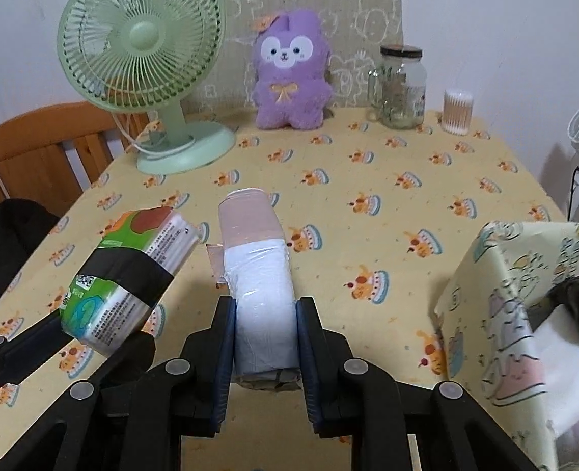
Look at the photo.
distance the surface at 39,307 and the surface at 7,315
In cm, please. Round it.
6 cm.

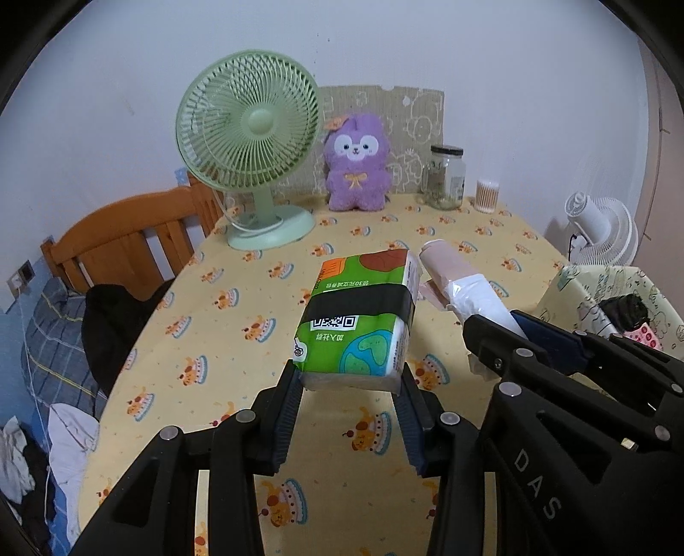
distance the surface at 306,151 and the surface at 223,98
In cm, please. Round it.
16 cm.

